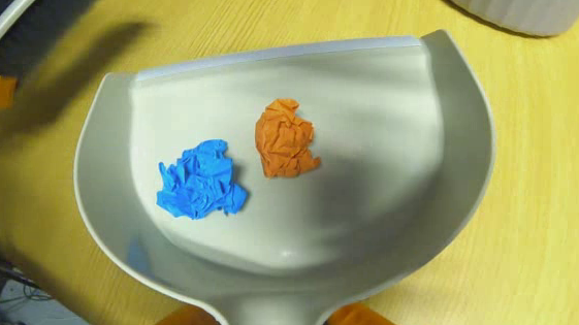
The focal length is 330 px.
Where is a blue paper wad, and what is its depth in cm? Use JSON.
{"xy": [201, 180], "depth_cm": 16.3}
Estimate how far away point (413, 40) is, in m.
0.161
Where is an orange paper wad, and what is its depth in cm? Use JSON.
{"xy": [285, 138], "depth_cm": 16.3}
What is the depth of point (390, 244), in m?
0.130
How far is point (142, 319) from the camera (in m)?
0.158
